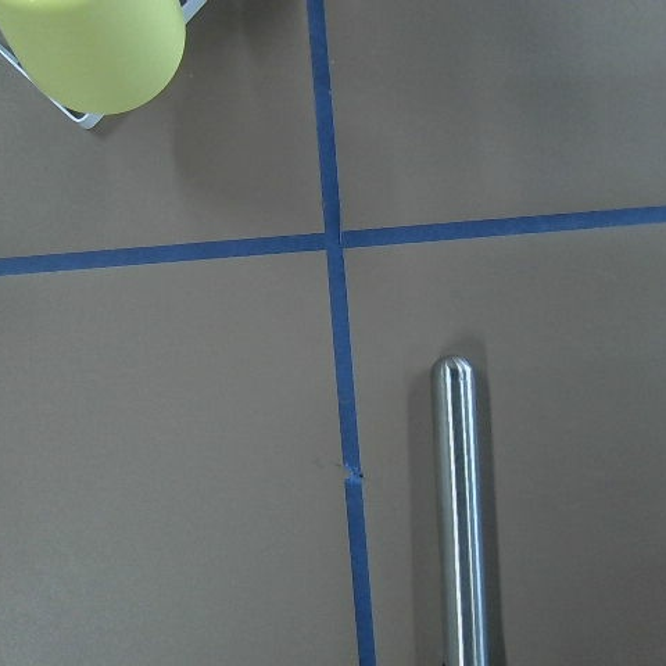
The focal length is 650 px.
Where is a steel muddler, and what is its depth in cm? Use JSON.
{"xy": [461, 512], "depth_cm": 36.0}
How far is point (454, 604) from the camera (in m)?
0.362
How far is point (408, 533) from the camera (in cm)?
37.6
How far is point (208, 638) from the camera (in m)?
0.378
